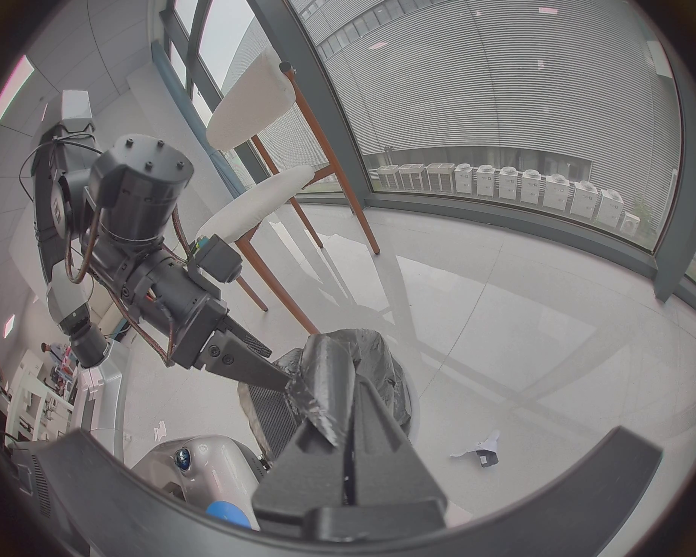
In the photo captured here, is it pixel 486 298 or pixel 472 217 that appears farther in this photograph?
pixel 472 217

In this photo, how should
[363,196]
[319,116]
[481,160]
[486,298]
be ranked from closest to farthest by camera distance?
1. [486,298]
2. [481,160]
3. [319,116]
4. [363,196]

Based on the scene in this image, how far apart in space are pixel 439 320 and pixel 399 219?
0.596 meters

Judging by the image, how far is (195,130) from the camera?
1723mm

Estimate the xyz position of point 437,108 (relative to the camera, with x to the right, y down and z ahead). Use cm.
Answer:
(34.4, -64.8, 55.1)

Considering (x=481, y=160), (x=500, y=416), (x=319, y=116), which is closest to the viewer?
(x=500, y=416)

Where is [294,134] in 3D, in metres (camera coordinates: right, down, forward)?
(-0.378, -1.024, 1.162)

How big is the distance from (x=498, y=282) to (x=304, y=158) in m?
1.441

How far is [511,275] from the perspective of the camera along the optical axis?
0.498 metres

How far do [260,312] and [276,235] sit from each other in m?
0.753

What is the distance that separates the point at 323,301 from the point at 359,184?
735mm

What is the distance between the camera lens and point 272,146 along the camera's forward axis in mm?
1396

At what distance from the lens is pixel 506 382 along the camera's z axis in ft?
1.096

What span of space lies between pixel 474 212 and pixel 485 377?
2.116ft

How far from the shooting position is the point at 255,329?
31.24 inches

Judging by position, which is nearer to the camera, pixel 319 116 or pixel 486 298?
pixel 486 298

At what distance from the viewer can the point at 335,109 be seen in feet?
2.636

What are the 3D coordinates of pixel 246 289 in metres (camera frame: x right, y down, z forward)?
(-0.418, 0.047, 0.745)

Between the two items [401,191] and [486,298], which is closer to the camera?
[486,298]

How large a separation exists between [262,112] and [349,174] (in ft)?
2.060

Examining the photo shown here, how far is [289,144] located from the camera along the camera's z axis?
1.265 meters

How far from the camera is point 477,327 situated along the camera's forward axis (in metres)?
0.452

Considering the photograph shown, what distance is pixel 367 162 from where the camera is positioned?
100.8 cm
